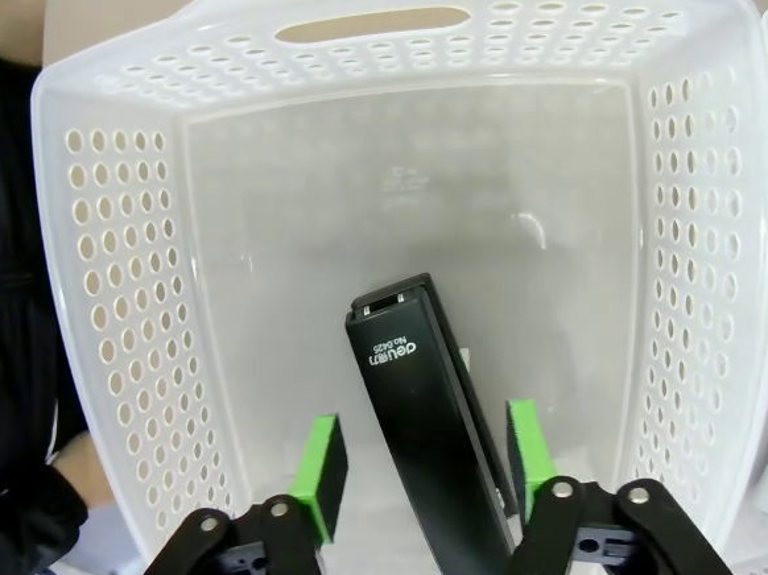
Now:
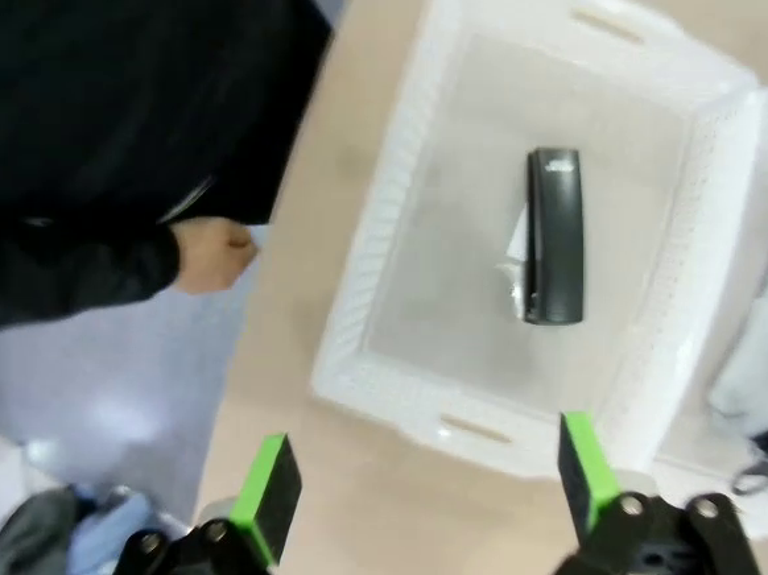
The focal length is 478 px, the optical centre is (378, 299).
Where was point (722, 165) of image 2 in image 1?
[724, 210]
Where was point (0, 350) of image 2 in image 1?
hidden
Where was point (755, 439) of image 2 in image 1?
out of view
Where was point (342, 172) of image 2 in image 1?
hidden
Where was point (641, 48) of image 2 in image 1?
[465, 23]
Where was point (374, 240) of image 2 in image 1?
hidden
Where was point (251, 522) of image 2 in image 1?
on the gripper
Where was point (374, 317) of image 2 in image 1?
hidden
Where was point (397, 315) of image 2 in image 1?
hidden
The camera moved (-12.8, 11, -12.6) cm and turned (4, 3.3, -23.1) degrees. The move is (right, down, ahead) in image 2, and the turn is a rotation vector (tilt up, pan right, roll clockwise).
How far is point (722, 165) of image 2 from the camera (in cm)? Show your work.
Same point in image 1: (724, 210)
Lens distortion: too large to triangulate
Depth by eye ≈ 24.6 cm
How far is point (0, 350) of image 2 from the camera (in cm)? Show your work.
Same point in image 1: hidden, so can't triangulate
Depth by eye ≈ 159.8 cm
